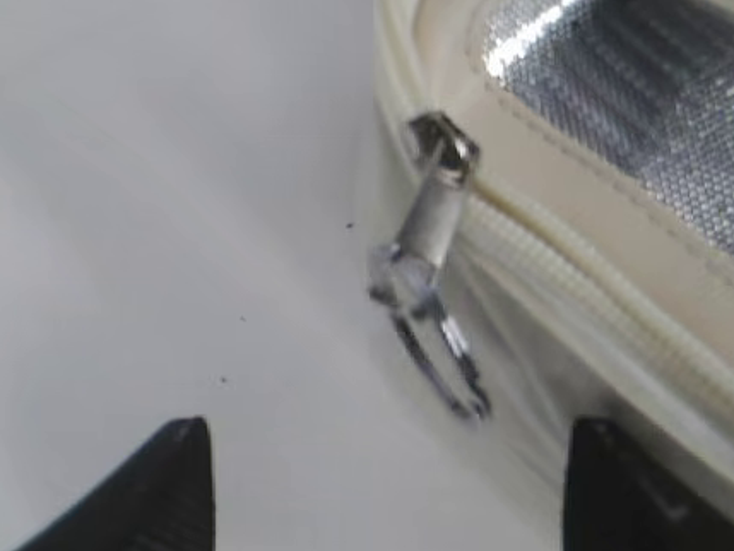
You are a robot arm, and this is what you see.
Which side of the slider at (x=442, y=149) is the zipper at (x=627, y=331) not on, left or right?
A. right
B. left
-> B
Which way, left or right, should the robot turn its wrist to bring the zipper at (x=627, y=331) to the middle of the picture?
A. left
B. right
-> B
